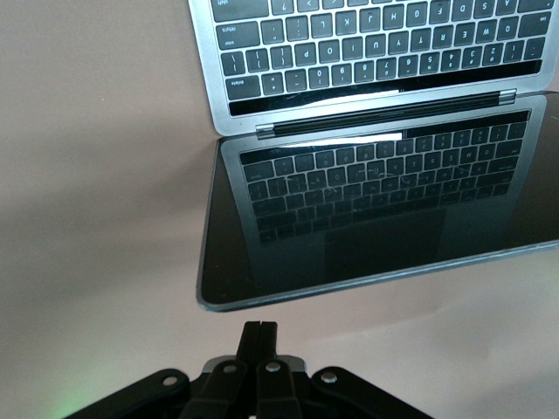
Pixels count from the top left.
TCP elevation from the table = 17 cm
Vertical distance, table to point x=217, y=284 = 17 cm
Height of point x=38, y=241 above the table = 0 cm
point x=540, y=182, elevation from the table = 13 cm
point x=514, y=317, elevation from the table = 0 cm
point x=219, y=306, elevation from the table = 18 cm
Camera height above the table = 29 cm
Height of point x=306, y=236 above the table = 14 cm
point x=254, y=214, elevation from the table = 11 cm
